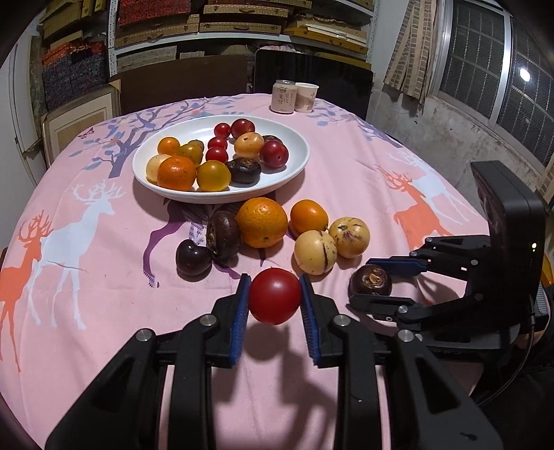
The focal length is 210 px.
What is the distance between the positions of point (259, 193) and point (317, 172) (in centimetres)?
12.9

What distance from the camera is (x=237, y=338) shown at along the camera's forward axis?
73 millimetres

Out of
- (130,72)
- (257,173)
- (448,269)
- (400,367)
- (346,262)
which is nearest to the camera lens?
(400,367)

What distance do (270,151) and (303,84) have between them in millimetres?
401

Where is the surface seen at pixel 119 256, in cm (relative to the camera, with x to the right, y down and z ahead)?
(-15.7, 2.8, 17.3)

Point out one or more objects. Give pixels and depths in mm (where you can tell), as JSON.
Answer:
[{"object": "white plate", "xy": [294, 166]}, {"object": "paper cup", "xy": [306, 97], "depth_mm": 507}, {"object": "can", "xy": [284, 96], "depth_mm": 478}, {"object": "dark plum", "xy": [193, 258], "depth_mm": 164}, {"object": "dark passion fruit", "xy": [223, 235], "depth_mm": 169}, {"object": "red tomato", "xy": [275, 296], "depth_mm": 103}]

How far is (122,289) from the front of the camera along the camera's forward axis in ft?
0.498

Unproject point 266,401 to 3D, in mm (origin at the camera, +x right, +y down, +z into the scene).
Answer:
(-5, 118, 110)

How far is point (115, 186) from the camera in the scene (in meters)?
0.248

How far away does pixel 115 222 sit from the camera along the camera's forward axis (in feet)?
0.651

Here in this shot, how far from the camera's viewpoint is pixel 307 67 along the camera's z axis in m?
1.133

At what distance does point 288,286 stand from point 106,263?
0.185m

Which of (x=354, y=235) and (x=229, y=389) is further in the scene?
(x=354, y=235)

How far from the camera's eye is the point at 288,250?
8.09 inches

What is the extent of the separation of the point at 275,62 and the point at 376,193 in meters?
1.271

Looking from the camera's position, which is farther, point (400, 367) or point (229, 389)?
point (229, 389)

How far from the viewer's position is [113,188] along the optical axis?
24.4 cm

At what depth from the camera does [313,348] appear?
0.070 meters
